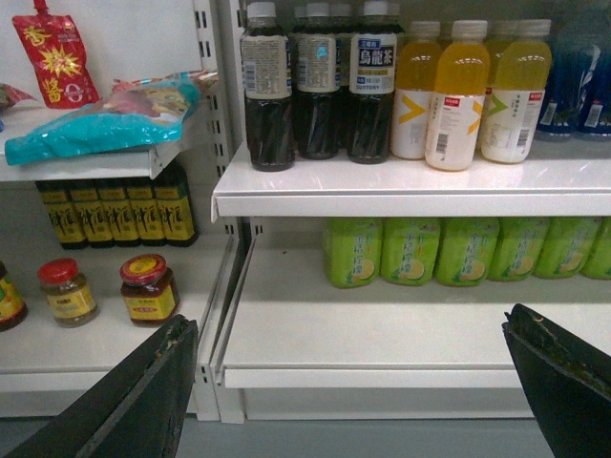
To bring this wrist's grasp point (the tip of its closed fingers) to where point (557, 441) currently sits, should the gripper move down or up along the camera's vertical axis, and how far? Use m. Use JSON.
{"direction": "down", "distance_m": 0.023}

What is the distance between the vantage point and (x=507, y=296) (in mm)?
703

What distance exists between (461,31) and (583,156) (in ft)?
0.96

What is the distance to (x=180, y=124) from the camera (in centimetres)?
44.1

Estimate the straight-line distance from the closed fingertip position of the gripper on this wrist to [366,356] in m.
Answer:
0.53

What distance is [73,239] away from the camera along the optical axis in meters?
0.84

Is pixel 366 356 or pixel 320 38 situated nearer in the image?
pixel 320 38

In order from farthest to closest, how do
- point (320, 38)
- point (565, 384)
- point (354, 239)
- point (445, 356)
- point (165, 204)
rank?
point (165, 204) → point (354, 239) → point (445, 356) → point (320, 38) → point (565, 384)

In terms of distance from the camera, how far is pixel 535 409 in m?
0.09

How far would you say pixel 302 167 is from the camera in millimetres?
558

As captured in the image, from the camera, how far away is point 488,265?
0.71m

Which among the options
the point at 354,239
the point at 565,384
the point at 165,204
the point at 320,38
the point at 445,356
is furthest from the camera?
the point at 165,204

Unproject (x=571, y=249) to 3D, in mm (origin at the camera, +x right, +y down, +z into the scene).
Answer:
(472, 23, 701)

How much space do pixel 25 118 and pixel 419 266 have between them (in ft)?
2.33

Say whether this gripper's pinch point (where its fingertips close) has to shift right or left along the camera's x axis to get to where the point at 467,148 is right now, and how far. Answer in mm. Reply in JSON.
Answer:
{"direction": "right", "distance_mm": 196}

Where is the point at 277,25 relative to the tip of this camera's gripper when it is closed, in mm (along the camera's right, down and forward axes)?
(-54, -290, 384)

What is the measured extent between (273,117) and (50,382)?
0.52m

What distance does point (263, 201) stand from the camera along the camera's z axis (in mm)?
488

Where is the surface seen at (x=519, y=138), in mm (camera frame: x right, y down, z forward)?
(285, -136, 529)

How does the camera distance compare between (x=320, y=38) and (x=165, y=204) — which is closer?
(x=320, y=38)

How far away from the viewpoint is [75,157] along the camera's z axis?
441 mm

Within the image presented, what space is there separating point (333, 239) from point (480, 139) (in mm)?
284

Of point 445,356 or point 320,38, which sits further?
point 445,356

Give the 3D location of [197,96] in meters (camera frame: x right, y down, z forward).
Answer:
(-0.192, -0.233, 0.638)

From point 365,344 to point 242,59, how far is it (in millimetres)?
452

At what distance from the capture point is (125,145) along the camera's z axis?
16.76 inches

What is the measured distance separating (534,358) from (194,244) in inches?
33.34
